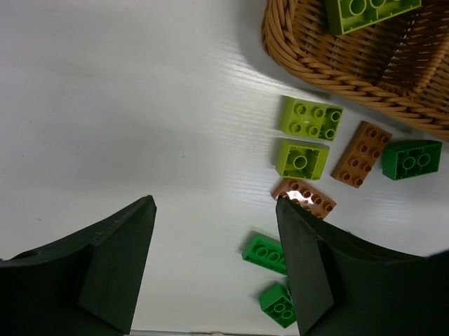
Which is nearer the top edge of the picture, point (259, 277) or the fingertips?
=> The fingertips
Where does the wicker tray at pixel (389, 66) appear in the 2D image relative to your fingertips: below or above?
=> Above
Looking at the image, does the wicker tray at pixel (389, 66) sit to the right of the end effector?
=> Yes
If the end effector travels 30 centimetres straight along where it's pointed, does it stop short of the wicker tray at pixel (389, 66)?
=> No
